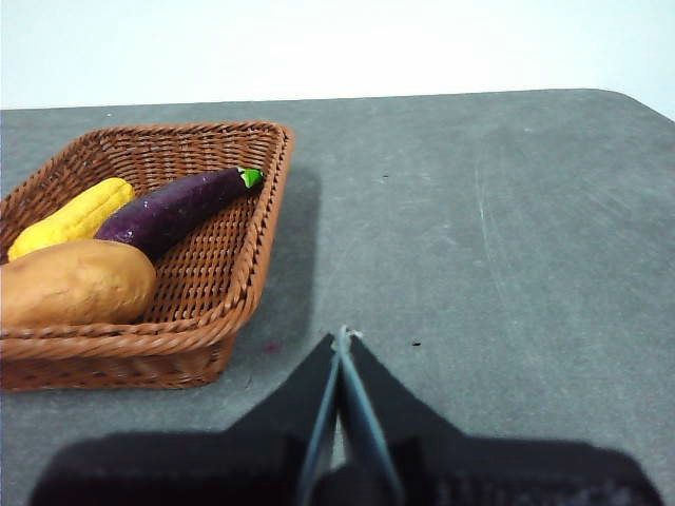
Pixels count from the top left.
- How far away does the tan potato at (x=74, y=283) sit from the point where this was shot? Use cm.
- 25.0 cm.
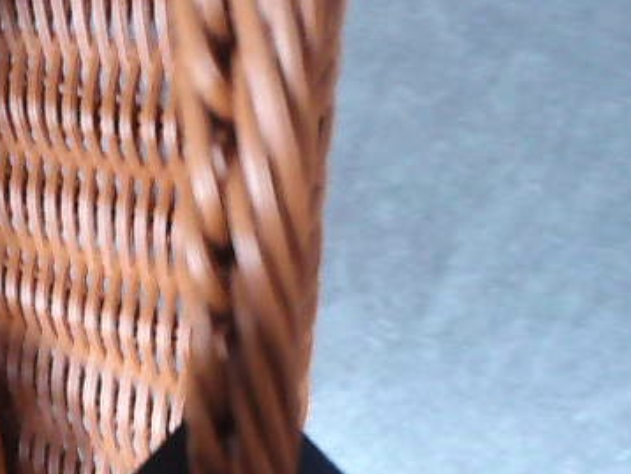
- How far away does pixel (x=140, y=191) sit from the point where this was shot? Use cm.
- 15.8 cm.
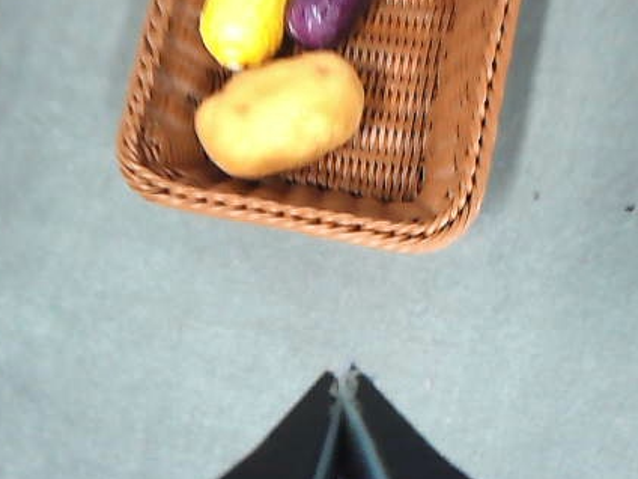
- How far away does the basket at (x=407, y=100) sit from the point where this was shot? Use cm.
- 40.6 cm.
